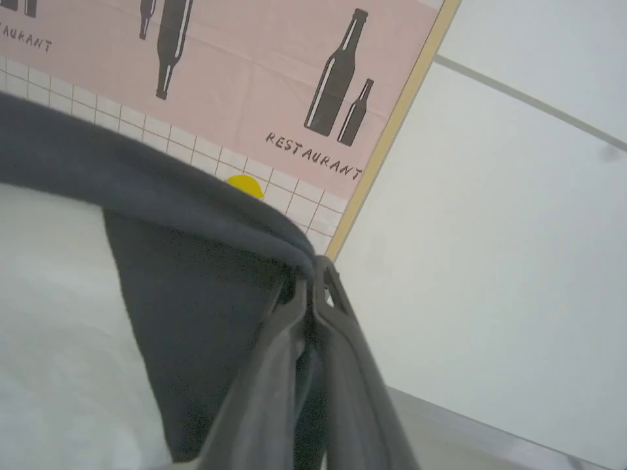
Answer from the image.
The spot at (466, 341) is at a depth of 689 millimeters.
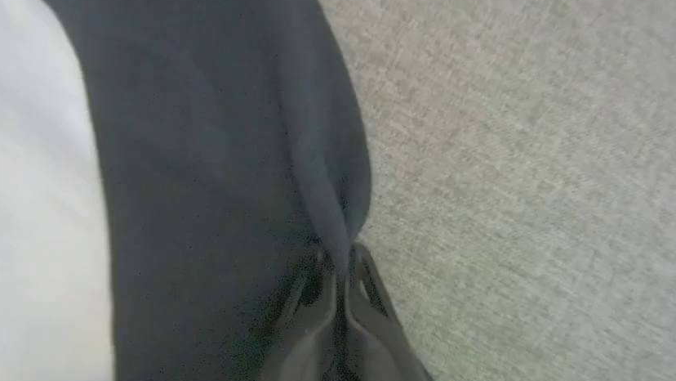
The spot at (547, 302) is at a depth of 115 millimeters.
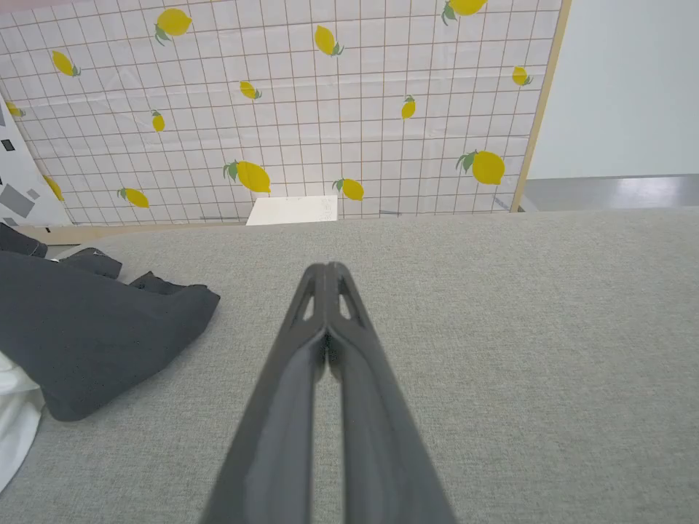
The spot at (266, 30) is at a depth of 698 millimeters.
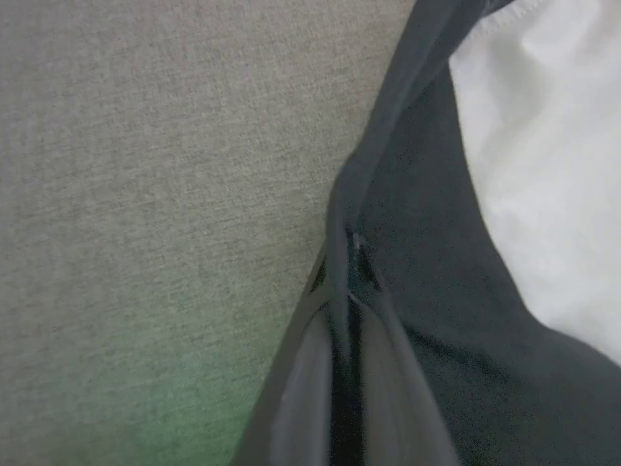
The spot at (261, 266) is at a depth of 96 millimeters.
